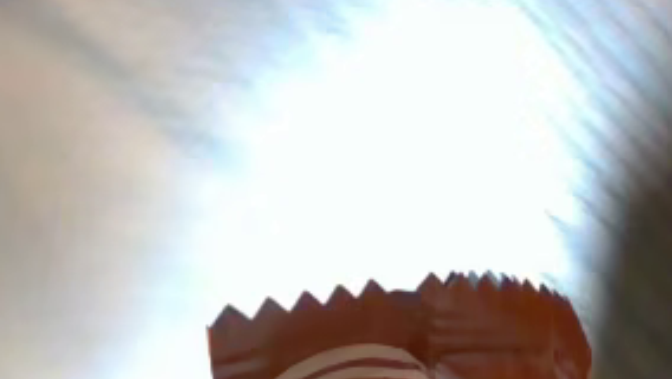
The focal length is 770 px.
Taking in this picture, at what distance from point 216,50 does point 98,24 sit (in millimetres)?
32

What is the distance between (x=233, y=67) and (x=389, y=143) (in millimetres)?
36

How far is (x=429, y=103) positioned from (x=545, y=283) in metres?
0.037

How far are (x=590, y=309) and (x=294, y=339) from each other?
6.5 centimetres

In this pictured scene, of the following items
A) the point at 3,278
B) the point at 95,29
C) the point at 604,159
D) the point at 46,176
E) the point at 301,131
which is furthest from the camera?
the point at 3,278

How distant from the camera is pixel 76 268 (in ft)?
0.663

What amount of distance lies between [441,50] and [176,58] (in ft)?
0.193

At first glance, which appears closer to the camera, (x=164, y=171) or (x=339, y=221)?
(x=339, y=221)

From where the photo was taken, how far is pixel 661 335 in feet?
0.407

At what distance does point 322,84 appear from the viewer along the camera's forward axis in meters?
0.144

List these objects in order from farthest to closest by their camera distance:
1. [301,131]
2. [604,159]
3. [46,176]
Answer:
[46,176] → [301,131] → [604,159]

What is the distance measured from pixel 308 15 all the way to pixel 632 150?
0.061 metres

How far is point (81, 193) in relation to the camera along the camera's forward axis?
190 millimetres

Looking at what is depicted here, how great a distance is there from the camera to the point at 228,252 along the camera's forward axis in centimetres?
17.0

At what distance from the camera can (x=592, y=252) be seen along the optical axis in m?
0.126

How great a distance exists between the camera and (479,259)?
13.7 cm

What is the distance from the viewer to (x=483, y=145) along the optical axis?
13.1cm

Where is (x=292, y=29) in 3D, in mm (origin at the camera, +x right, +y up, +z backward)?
(-8, 29, -144)

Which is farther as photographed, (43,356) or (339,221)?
(43,356)

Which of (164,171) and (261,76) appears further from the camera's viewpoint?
(164,171)

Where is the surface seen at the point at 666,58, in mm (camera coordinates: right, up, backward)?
(48, 19, -112)

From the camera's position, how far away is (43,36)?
7.07 inches

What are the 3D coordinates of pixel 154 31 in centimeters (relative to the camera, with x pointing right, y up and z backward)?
(-3.7, 3.1, -16.2)
